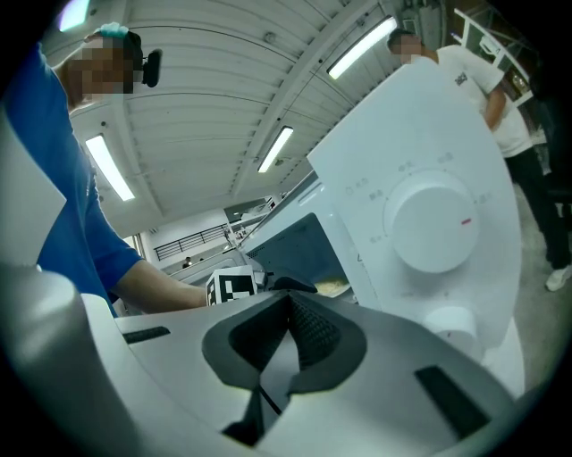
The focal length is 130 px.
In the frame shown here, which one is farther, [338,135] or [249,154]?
[249,154]

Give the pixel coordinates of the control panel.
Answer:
[429, 179]

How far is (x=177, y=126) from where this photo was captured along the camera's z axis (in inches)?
48.40

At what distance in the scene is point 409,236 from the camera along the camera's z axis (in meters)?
0.046

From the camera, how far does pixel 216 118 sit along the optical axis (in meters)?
1.463

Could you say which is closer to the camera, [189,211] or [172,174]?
[172,174]

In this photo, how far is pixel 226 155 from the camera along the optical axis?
7.494 feet

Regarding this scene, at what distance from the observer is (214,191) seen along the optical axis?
3.173 meters

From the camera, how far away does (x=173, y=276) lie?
0.837 ft

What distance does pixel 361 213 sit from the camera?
0.246ft

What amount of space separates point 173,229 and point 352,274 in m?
4.239

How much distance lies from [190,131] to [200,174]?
40.84 inches

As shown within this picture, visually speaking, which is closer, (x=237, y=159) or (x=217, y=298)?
(x=217, y=298)

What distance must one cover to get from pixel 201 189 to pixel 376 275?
355.9 centimetres

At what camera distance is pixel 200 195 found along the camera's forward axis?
302.2cm

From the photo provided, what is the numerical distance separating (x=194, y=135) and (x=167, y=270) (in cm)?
320.4

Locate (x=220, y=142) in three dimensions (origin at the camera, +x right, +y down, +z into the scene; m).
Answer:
(-1.118, -1.432, 1.910)

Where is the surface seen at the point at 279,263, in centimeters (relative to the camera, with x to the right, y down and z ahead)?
(-2.4, 11.4, 41.4)
